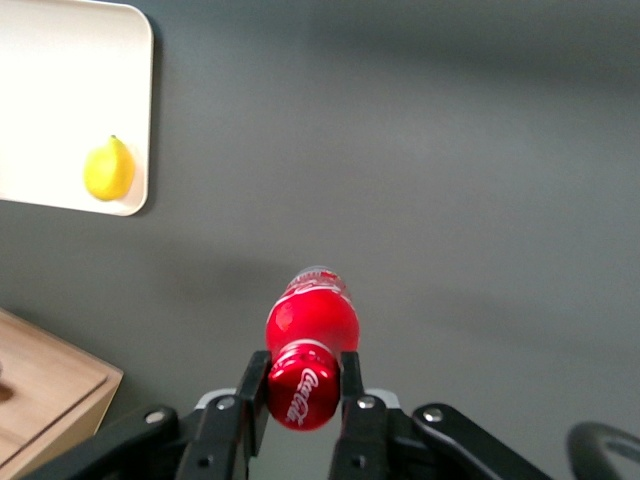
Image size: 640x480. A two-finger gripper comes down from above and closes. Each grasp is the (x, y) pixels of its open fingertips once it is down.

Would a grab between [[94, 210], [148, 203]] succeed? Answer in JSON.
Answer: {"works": false, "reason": "slips"}

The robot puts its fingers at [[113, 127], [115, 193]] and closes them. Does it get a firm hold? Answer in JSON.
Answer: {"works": false, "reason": "finger_hits_object"}

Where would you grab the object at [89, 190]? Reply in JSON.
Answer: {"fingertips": [[83, 159], [145, 161]]}

